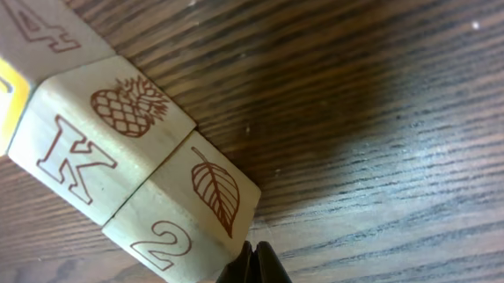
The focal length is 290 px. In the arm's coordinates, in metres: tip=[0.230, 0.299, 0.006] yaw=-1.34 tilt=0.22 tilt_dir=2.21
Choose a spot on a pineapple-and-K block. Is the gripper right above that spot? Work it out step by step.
Pineapple-and-K block: pixel (103, 126)
Spot straight below the gripper: (260, 224)
Error right in the picture ≈ -0.035 m
Error up in the picture ≈ 0.049 m
Picture right, in the arm's axes = (cos(yaw), sin(yaw)) = (cos(-1.34), sin(-1.34)) = (0.229, -0.973)
Picture up, in the arm's axes = (-sin(yaw), cos(yaw)) = (0.973, 0.229)
Move = error right * picture right + error up * picture up = -0.035 * (0.229, -0.973) + 0.049 * (0.973, 0.229) = (0.040, 0.045) m
New position = tip + move = (0.230, 0.299) + (0.040, 0.045) = (0.270, 0.344) m
Length of the move = sqrt(0.040^2 + 0.045^2) = 0.060 m
Lined up (within 0.02 m)? 0.060 >= 0.02, so no
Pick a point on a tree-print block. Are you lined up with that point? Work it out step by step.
Tree-print block: pixel (187, 198)
Spot straight below the gripper: (260, 224)
Error right in the picture ≈ -0.016 m
Error up in the picture ≈ 0.029 m
Picture right, in the arm's axes = (cos(yaw), sin(yaw)) = (cos(-1.34), sin(-1.34)) = (0.229, -0.973)
Picture up, in the arm's axes = (-sin(yaw), cos(yaw)) = (0.973, 0.229)
Move = error right * picture right + error up * picture up = -0.016 * (0.229, -0.973) + 0.029 * (0.973, 0.229) = (0.025, 0.022) m
New position = tip + move = (0.230, 0.299) + (0.025, 0.022) = (0.255, 0.321) m
Length of the move = sqrt(0.025^2 + 0.022^2) = 0.033 m
Lined up (within 0.02 m)? 0.033 >= 0.02, so no
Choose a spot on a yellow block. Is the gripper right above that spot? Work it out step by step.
Yellow block: pixel (2, 87)
Spot straight below the gripper: (260, 224)
Error right in the picture ≈ -0.056 m
Error up in the picture ≈ 0.058 m
Picture right, in the arm's axes = (cos(yaw), sin(yaw)) = (cos(-1.34), sin(-1.34)) = (0.229, -0.973)
Picture up, in the arm's axes = (-sin(yaw), cos(yaw)) = (0.973, 0.229)
Move = error right * picture right + error up * picture up = -0.056 * (0.229, -0.973) + 0.058 * (0.973, 0.229) = (0.044, 0.068) m
New position = tip + move = (0.230, 0.299) + (0.044, 0.068) = (0.274, 0.367) m
Length of the move = sqrt(0.044^2 + 0.068^2) = 0.081 m
Lined up (within 0.02 m)? 0.081 >= 0.02, so no
